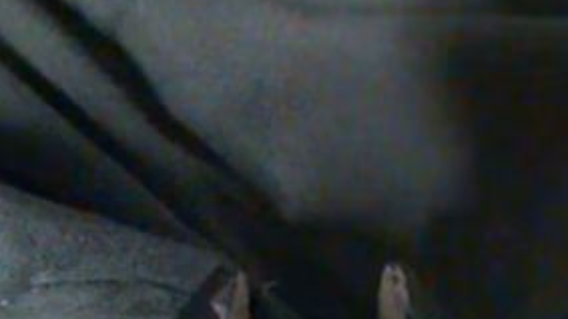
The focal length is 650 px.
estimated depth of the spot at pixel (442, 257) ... 12 centimeters
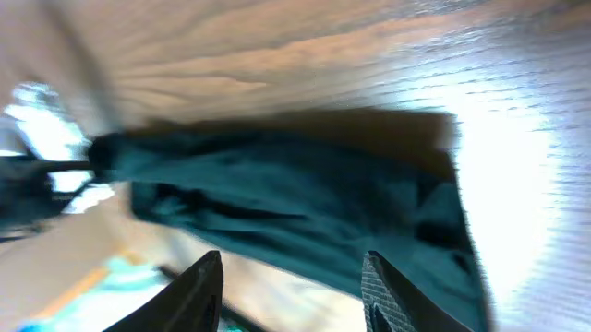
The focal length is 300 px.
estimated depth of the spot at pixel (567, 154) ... 11 centimeters
